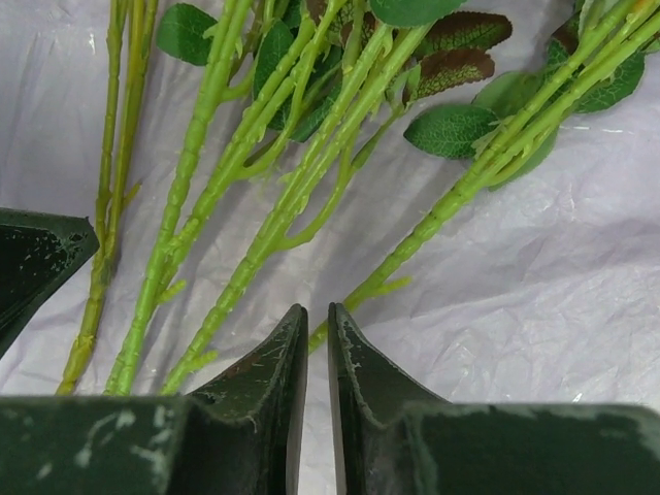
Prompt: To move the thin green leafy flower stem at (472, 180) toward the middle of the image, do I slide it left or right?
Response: left

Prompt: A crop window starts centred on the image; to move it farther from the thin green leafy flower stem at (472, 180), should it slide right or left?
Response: left

